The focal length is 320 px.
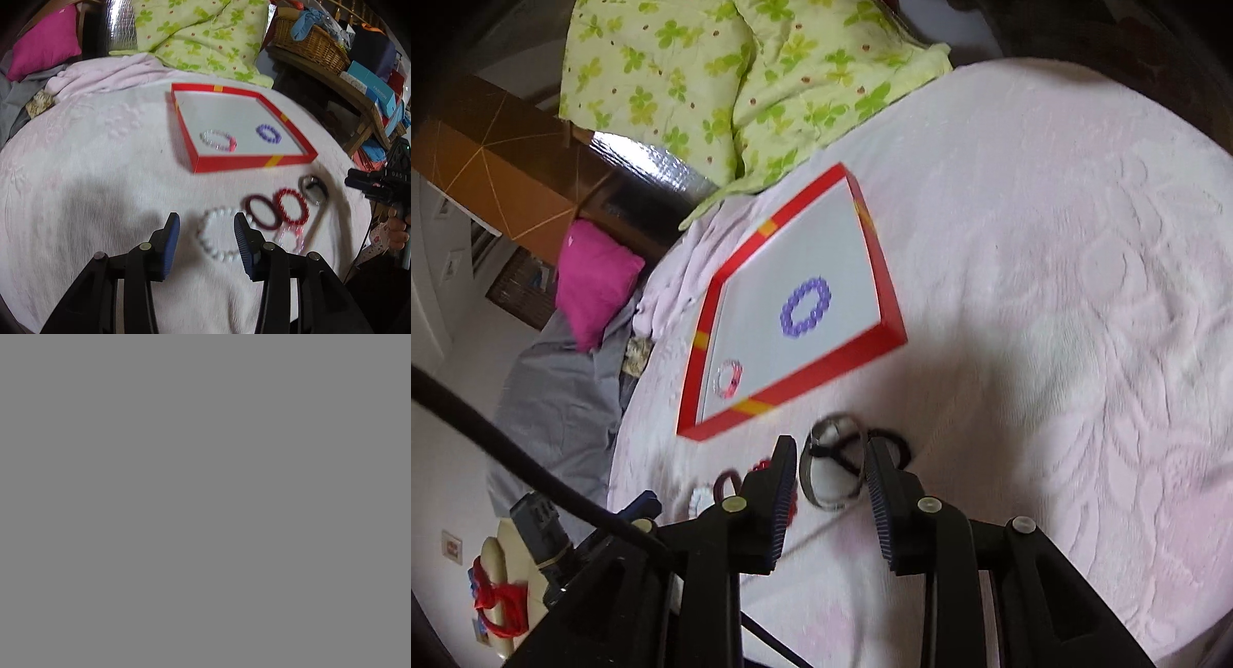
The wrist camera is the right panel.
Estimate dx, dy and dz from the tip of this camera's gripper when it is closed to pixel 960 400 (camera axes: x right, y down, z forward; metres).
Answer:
(0.070, -0.016, 0.030)

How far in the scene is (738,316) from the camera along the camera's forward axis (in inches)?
14.89

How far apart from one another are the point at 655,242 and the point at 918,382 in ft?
3.583

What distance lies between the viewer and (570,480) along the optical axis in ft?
1.983

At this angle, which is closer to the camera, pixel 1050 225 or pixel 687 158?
pixel 1050 225

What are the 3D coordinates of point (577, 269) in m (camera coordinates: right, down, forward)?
(-0.805, -0.299, 0.743)

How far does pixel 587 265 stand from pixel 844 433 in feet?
3.270

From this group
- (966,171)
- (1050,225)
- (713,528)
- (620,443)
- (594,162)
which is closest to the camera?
(713,528)

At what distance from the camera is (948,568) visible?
0.055m

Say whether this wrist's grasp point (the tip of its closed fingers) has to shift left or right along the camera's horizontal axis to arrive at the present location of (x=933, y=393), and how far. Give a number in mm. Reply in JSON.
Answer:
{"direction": "right", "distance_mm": 59}

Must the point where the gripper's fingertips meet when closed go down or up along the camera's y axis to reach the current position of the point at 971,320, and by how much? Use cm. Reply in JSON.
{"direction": "up", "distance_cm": 6.1}

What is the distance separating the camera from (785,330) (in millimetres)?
289

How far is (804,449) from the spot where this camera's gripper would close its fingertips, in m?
0.097

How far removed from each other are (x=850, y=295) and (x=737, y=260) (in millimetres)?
260

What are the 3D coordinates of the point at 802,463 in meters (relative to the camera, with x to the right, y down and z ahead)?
(-0.018, 0.072, 0.216)

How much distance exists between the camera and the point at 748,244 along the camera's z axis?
16.57 inches

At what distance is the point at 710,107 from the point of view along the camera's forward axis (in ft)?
1.965

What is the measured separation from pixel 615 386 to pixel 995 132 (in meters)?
0.951

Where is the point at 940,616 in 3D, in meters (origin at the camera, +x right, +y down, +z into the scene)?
(0.022, 0.049, 0.043)

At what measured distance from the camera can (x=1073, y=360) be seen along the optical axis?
123 mm

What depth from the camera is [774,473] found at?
0.315 ft

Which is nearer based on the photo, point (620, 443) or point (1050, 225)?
point (1050, 225)

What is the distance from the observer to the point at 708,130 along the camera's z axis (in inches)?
25.89

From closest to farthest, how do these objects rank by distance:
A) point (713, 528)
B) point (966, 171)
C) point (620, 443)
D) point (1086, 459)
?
1. point (713, 528)
2. point (1086, 459)
3. point (966, 171)
4. point (620, 443)

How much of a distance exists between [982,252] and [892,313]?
0.079 meters

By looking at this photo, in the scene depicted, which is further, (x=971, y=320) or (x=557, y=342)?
(x=557, y=342)

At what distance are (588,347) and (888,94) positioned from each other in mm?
1057
